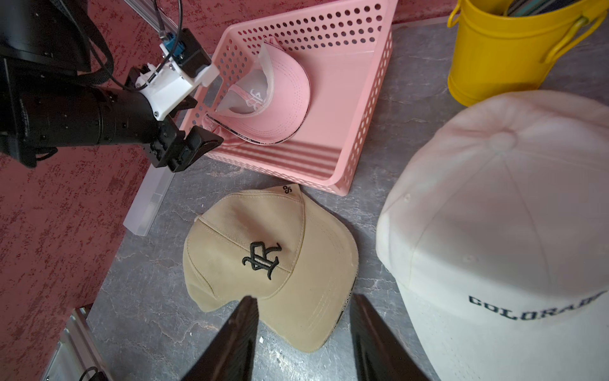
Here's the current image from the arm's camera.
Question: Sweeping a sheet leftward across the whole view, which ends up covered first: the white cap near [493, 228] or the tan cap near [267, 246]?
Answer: The white cap.

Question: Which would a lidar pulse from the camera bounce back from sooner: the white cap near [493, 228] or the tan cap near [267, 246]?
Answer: The white cap.

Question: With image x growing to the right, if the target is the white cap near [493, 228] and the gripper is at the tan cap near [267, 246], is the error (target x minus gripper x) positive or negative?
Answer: Positive.

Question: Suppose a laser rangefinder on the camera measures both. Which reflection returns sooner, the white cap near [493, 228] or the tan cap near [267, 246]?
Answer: The white cap.

